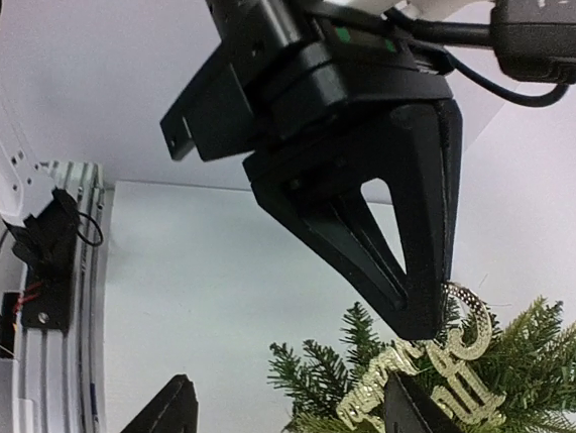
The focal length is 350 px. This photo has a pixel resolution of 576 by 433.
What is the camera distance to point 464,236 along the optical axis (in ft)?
2.408

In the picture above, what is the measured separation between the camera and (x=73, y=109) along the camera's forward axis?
0.443 m

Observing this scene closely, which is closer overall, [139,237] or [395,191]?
[395,191]

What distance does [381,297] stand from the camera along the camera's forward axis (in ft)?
0.376

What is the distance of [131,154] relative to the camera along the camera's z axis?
0.545 metres

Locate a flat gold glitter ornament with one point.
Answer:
(466, 372)

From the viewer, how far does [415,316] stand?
108 mm

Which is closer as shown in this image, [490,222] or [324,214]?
[324,214]

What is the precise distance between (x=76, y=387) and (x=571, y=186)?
0.850 metres

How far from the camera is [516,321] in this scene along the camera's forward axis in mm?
235

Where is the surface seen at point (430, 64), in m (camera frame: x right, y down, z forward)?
(0.053, -0.057, 0.114)

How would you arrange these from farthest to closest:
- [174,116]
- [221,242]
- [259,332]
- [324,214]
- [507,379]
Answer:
1. [221,242]
2. [259,332]
3. [507,379]
4. [324,214]
5. [174,116]

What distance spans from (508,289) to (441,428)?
0.703m

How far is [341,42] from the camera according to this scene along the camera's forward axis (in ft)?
0.222

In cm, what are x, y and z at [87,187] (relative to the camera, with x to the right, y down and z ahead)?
(-34.4, -5.0, 52.7)

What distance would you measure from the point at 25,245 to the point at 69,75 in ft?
0.800

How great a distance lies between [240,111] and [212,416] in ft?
1.443

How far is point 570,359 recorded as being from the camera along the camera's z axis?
6.52 inches
